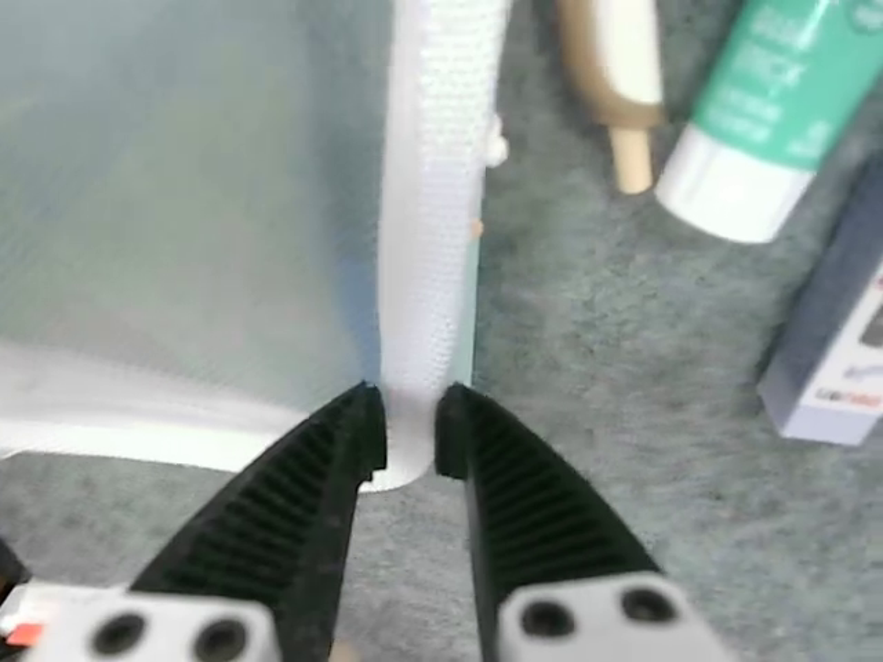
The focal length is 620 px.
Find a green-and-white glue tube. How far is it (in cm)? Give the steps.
Location: (773, 97)
Edges: (711, 76), (835, 137)
Apparent size = sqrt((835 - 711)**2 + (137 - 76)**2) = 138 px
Real size ~ 2.0 cm
Distance = focal length * real size / apparent size = 620 * 2.0 / 138 = 9.0 cm
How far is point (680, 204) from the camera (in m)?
0.103
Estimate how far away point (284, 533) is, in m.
0.091
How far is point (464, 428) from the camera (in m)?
0.118
